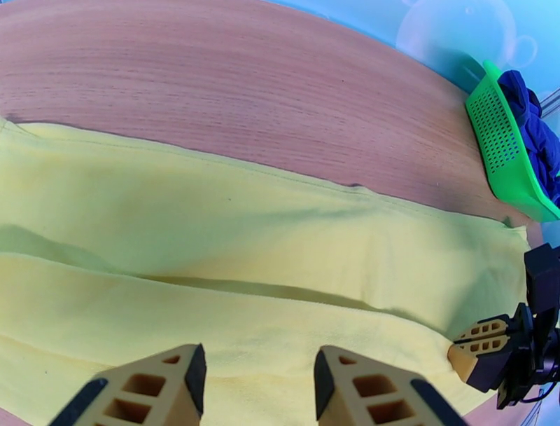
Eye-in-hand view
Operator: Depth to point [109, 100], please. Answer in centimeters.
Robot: 20.0 centimeters
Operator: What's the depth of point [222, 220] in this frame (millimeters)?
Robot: 198 millimeters
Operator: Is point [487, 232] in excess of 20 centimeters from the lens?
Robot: Yes
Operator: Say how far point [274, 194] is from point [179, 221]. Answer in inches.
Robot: 2.8 inches
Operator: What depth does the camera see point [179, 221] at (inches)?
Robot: 7.4 inches
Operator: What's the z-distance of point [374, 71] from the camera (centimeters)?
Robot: 31.1 centimeters
